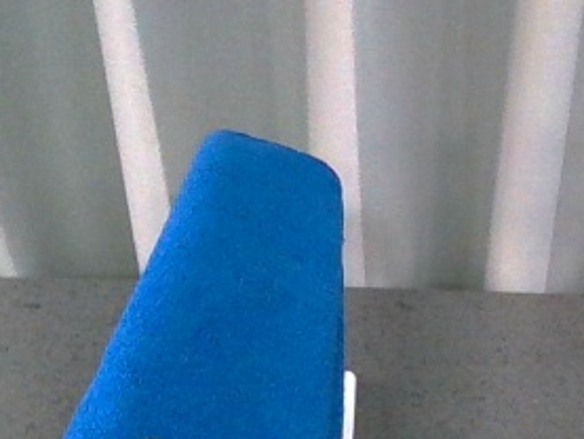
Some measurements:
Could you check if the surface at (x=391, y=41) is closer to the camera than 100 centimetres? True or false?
true
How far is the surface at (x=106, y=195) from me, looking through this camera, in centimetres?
I'd estimate 71 centimetres.
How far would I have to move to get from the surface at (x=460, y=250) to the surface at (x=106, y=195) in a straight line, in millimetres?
287 millimetres or so.
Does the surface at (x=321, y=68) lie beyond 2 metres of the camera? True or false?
false
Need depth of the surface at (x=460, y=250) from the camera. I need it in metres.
I'd estimate 0.68 metres.
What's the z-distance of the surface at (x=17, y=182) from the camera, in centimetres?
Maybe 70 centimetres.
